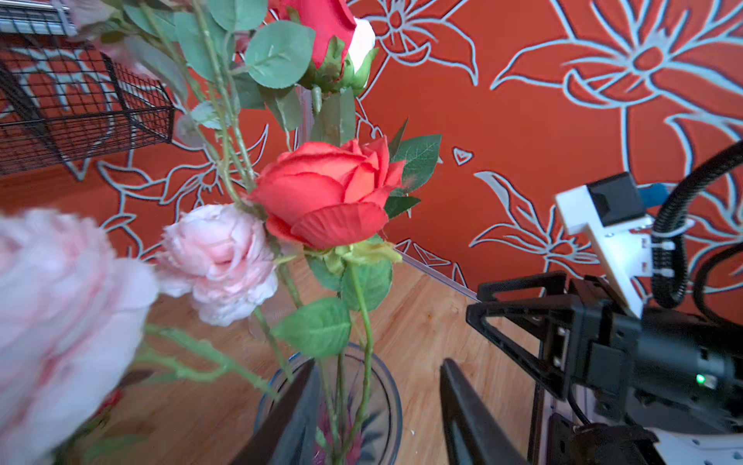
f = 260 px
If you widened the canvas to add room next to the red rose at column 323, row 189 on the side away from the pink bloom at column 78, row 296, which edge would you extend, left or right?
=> right
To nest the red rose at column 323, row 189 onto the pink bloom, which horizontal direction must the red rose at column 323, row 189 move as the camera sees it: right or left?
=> left
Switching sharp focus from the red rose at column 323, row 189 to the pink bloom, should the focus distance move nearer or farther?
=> nearer
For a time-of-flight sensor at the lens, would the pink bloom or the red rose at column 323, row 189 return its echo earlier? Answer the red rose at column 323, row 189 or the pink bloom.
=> the pink bloom
